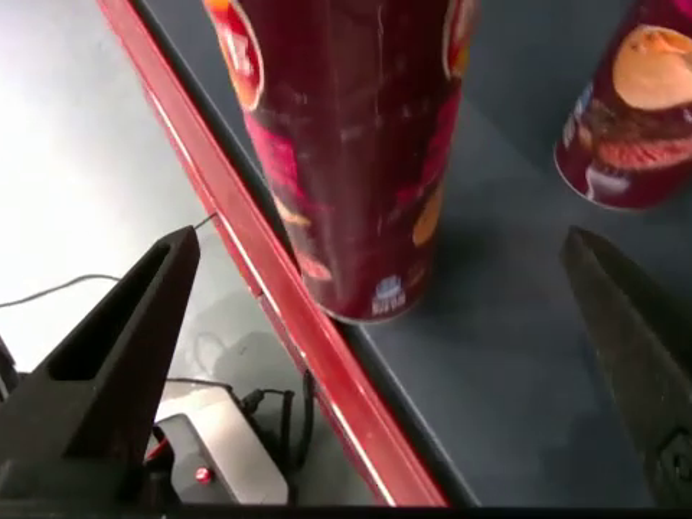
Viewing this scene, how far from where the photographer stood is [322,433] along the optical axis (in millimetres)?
1056

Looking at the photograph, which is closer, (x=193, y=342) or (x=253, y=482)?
(x=253, y=482)

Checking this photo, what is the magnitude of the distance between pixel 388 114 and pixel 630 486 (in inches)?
6.94

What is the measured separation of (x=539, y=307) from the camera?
22.2cm

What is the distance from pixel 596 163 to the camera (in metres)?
0.235

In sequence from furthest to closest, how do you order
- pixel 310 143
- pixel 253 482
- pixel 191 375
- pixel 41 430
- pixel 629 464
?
pixel 191 375 → pixel 253 482 → pixel 629 464 → pixel 310 143 → pixel 41 430

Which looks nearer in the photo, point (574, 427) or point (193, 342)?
point (574, 427)

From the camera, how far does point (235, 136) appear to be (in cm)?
29.3

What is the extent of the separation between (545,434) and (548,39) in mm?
246

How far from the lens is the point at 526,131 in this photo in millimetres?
274

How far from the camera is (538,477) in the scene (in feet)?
0.622

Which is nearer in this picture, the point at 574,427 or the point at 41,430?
the point at 41,430

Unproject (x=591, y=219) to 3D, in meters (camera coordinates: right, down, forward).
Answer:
(0.125, -0.020, 0.243)

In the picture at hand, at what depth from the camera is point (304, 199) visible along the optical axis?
0.481ft

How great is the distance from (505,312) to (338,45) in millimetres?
163

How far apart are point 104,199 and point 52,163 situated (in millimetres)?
223

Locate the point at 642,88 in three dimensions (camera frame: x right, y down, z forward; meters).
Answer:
(0.120, -0.070, 0.194)

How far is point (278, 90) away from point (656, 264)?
20.7 cm

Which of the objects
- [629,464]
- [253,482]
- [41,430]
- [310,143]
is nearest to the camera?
[41,430]

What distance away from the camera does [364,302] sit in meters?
0.200

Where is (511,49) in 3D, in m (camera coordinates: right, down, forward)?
(0.105, -0.135, 0.306)

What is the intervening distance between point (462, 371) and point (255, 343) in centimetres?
101.4

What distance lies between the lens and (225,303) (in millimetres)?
1225
